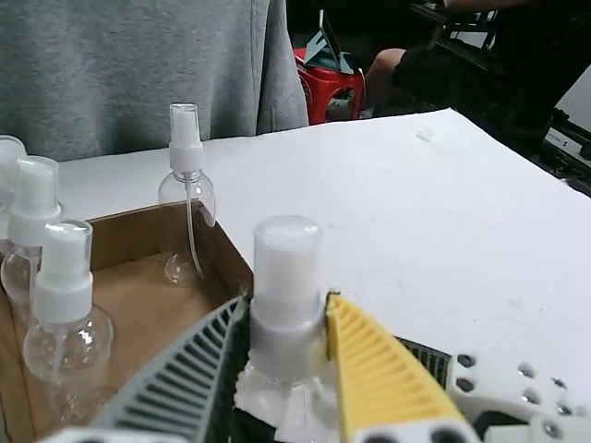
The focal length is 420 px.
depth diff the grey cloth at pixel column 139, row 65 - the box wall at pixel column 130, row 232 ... 11 cm
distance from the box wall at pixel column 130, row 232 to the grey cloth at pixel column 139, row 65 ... 21 cm
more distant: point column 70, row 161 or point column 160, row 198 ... Point column 70, row 161
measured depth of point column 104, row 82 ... 45 cm
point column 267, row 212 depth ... 44 cm
